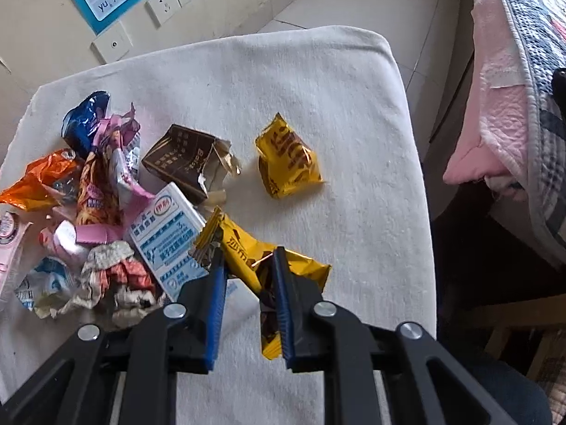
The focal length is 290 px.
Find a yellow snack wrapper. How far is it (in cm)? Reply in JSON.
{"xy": [288, 164], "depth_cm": 20.9}
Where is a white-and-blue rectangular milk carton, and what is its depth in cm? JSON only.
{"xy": [165, 231], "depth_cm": 19.4}
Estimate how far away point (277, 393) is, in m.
0.17
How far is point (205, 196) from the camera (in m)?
0.21
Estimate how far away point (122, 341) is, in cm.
6.7
